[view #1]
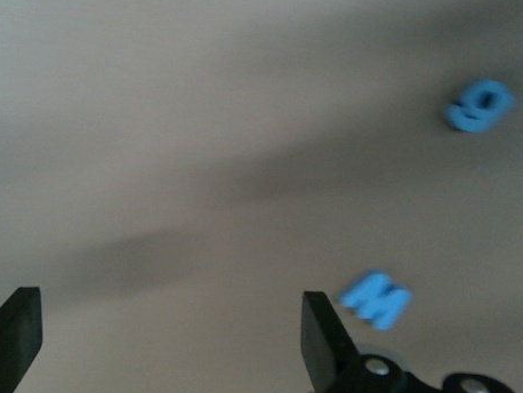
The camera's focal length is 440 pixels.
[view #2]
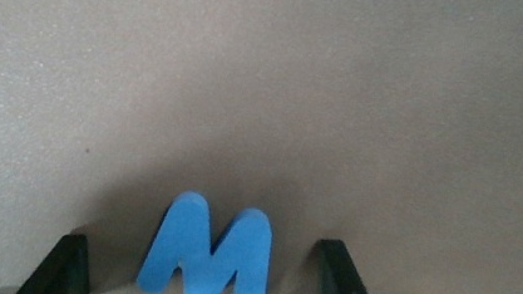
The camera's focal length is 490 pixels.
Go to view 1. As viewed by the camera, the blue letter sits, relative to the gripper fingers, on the right.
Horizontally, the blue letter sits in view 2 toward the left.
